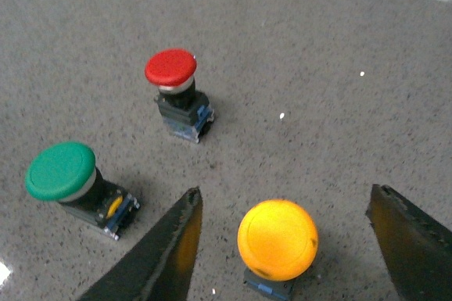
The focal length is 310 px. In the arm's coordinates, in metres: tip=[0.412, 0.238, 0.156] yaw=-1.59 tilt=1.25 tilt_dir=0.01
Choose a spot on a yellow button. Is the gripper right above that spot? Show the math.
Yellow button: at (278, 240)
Where the gripper would land: (276, 256)
Gap right in the picture ≈ 0.002 m
Gap up in the picture ≈ 0.007 m
Picture right, in the arm's axes = (cos(yaw), sin(yaw)) = (cos(-1.59), sin(-1.59)) = (-0.019, -1.000)
Picture up, in the arm's axes = (-sin(yaw), cos(yaw)) = (1.000, -0.019)
Move = gap right * picture right + gap up * picture up = 0.002 * (-0.019, -1.000) + 0.007 * (1.000, -0.019) = (0.007, -0.002) m
Goal = tip + move = (0.412, 0.238) + (0.007, -0.002) = (0.419, 0.236) m
Distance to move = sqrt(0.007^2 + (-0.002)^2) = 0.007 m
Lined up (within 0.02 m)? 0.007 < 0.02, so yes
